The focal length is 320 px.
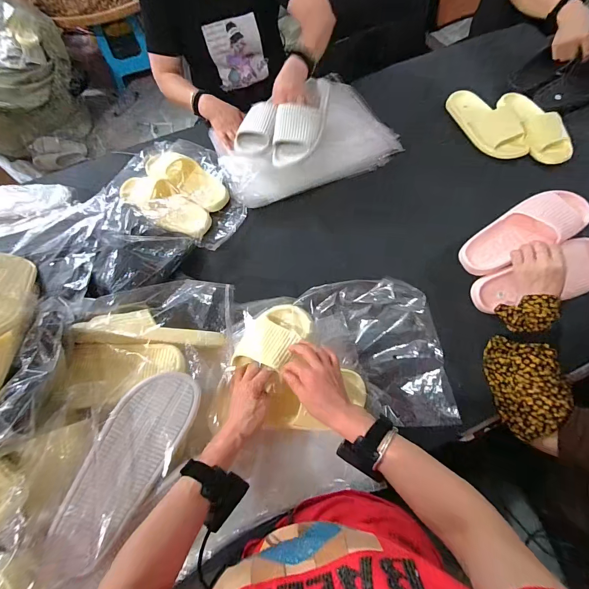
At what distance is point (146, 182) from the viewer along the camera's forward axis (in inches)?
32.24

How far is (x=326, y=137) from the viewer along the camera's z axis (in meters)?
0.788

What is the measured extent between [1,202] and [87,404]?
2.068 ft

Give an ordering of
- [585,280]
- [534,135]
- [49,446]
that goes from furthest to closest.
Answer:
1. [534,135]
2. [585,280]
3. [49,446]

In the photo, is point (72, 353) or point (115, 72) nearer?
point (72, 353)

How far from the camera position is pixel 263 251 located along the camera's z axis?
30.31 inches

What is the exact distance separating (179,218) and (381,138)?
55.5 centimetres

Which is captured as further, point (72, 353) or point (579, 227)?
point (579, 227)

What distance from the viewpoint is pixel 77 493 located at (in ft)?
1.425

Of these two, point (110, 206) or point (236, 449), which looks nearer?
point (236, 449)

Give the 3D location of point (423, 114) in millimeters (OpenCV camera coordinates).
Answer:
(391, -550, 980)

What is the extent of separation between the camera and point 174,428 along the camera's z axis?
1.583ft

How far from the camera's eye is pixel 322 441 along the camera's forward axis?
573mm

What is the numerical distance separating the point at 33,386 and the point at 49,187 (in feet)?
1.856

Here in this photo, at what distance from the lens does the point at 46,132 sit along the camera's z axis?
1691 mm

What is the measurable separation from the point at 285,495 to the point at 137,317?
15.23 inches

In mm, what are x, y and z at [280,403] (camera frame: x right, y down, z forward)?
(-26, 196, 589)

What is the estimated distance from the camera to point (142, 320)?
0.536m

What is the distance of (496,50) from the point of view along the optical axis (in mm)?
863

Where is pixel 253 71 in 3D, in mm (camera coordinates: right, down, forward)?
(-129, -698, 991)

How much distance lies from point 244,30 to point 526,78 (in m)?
0.846

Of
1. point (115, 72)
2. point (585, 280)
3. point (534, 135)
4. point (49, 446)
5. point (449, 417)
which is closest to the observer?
point (49, 446)

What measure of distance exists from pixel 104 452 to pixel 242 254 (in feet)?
1.521
